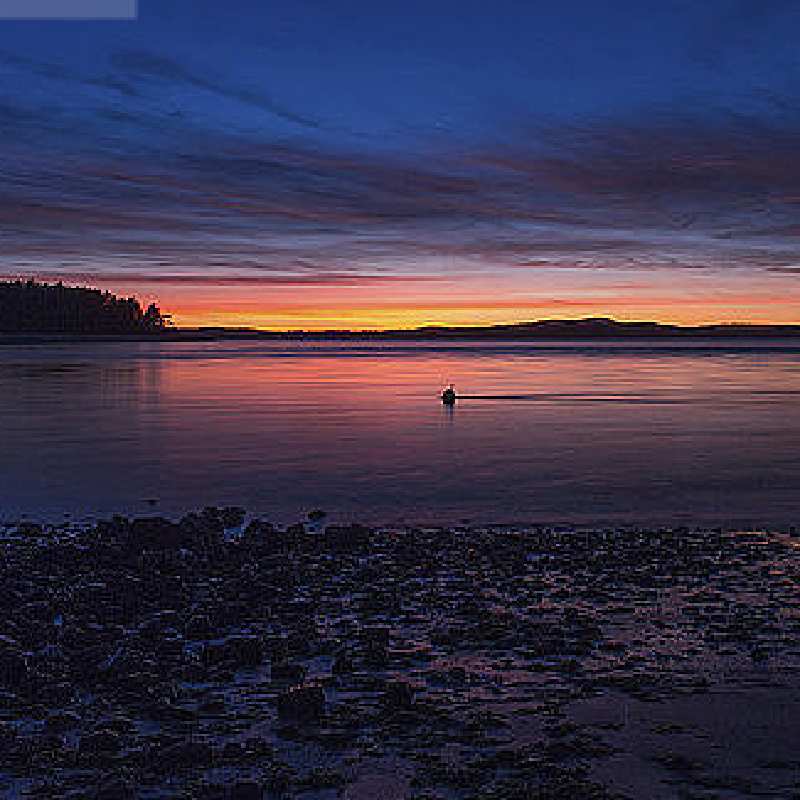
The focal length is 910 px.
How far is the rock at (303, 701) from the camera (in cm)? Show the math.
Opposite edges: (275, 703), (326, 703)
Actual size ≈ 32.0 cm
Apparent size = 326 - 275 = 51 px
Distance from the camera = focal length × actual size / apparent size = 910 × 32.0 / 51 = 571.0 cm
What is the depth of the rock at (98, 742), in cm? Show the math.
Opposite edges: (80, 744), (123, 744)
Actual size ≈ 25.3 cm
Apparent size = 123 - 80 = 43 px
Distance from the camera = focal length × actual size / apparent size = 910 × 25.3 / 43 = 535.4 cm
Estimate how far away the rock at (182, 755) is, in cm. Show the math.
Opposite edges: (159, 759), (211, 751)
Actual size ≈ 30.2 cm
Apparent size = √((211 - 159)² + (759 - 751)²) = 53 px
Distance from the camera = focal length × actual size / apparent size = 910 × 30.2 / 53 = 518.5 cm
